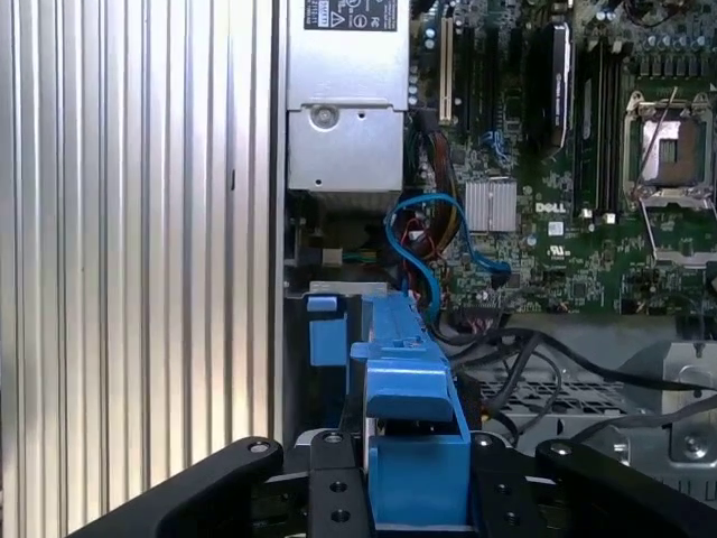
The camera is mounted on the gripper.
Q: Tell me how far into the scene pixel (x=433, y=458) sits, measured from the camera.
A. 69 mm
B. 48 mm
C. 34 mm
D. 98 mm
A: D
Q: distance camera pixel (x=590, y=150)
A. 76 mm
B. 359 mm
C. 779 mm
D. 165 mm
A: B
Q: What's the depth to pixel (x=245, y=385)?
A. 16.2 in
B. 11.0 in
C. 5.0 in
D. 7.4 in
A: A
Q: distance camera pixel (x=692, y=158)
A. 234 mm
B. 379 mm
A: B
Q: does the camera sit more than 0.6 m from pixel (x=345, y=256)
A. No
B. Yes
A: A
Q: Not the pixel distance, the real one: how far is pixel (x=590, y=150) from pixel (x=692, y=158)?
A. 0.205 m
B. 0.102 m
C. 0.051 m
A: B
